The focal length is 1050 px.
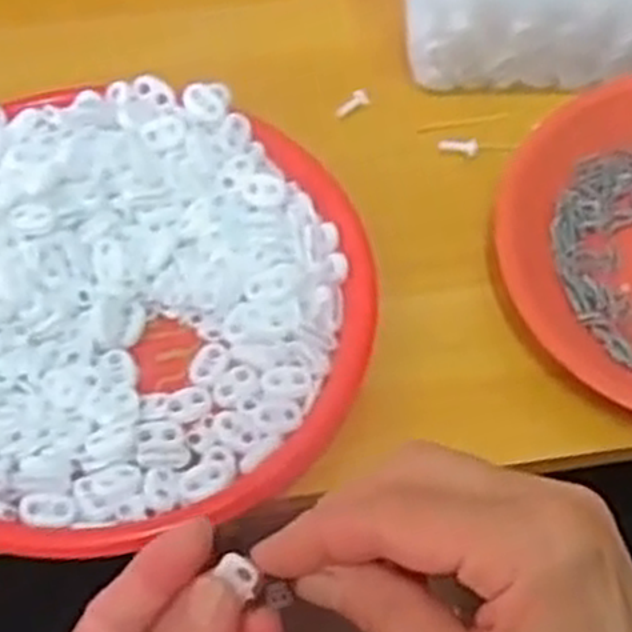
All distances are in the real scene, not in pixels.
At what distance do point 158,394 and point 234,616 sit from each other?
0.558 ft

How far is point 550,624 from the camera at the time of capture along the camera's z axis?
25.2cm

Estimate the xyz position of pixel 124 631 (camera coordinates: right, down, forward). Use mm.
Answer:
(-58, 95, 310)

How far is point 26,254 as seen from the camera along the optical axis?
461 mm

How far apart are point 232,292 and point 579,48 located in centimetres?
21.7

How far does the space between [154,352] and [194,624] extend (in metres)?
0.193

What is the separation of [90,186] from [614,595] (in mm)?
314

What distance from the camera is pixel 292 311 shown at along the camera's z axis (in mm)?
468

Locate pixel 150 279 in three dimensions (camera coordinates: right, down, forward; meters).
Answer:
(-0.075, -0.016, 0.478)

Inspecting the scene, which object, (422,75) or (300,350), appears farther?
(422,75)

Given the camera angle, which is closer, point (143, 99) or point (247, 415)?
point (247, 415)

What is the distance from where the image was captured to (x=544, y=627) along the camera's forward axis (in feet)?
0.828

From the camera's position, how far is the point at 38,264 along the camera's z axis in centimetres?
46.2

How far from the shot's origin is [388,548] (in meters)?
0.276

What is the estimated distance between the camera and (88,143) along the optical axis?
19.30 inches

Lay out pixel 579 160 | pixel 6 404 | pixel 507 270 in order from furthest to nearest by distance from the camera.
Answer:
1. pixel 579 160
2. pixel 507 270
3. pixel 6 404

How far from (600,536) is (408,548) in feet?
0.162

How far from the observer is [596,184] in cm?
52.3

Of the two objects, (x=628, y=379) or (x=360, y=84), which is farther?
(x=360, y=84)

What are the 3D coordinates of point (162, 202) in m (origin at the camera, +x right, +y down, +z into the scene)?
(-0.071, -0.051, 0.490)

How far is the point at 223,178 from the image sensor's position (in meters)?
0.495

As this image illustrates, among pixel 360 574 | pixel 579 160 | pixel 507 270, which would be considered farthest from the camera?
pixel 579 160

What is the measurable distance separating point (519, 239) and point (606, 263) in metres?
0.049
